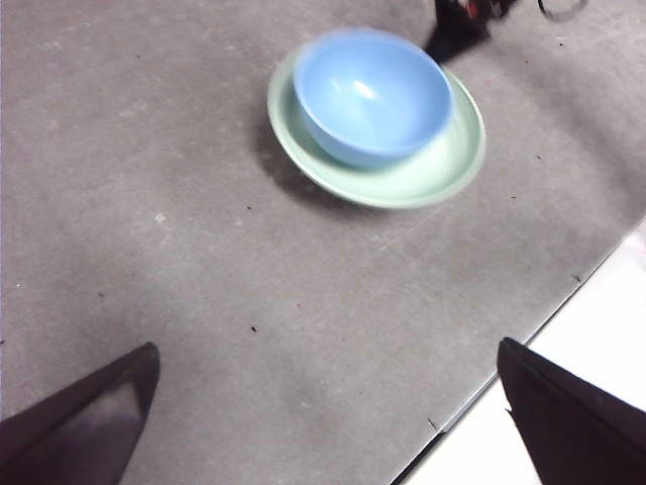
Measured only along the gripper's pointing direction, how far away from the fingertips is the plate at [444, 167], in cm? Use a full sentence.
Along where the gripper points, the separation between its tips and the plate at [444, 167] is 34.6 centimeters.
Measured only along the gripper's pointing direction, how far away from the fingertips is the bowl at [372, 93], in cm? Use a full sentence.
Along where the gripper points, the separation between its tips and the bowl at [372, 93] is 39.0 centimeters.
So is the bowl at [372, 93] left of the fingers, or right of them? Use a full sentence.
To grasp the bowl at [372, 93], the jaws have to slide right.
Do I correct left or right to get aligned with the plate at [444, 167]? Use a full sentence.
To reach the plate at [444, 167], the hand has to go right.
